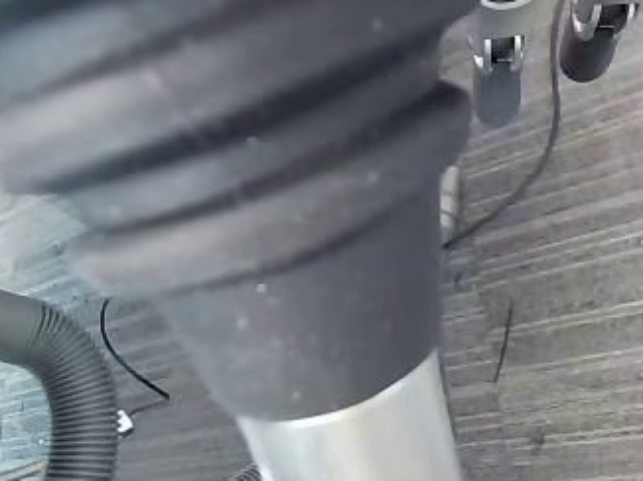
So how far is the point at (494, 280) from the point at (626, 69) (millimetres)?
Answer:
262 millimetres
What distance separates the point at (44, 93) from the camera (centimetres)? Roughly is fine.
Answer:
5 centimetres
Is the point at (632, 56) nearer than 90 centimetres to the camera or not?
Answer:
yes
